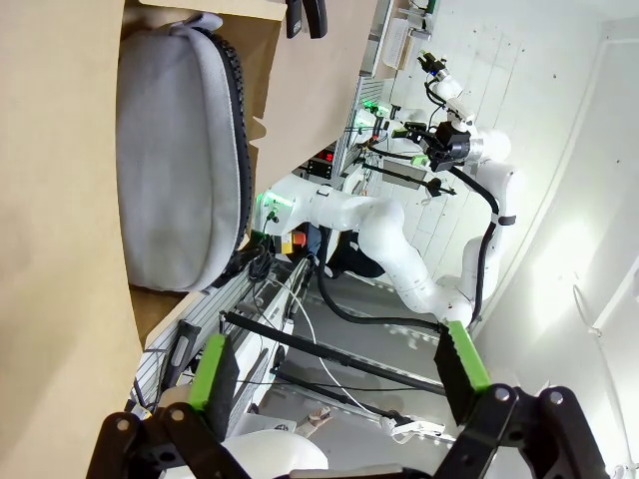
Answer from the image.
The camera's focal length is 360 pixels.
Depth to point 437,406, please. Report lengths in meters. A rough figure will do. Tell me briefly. Close to 3.2 m.
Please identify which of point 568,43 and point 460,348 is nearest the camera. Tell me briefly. Point 460,348, I think.
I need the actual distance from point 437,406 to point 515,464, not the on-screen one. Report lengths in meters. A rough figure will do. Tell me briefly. Around 1.1 m.
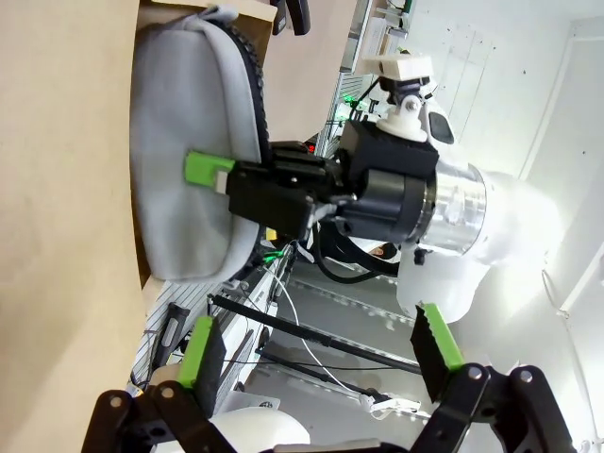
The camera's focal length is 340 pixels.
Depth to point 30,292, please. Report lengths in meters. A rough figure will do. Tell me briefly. Close to 0.1 m.
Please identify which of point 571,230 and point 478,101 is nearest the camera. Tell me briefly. Point 571,230, I think.
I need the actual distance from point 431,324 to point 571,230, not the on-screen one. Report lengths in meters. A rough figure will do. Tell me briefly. Around 2.8 m.
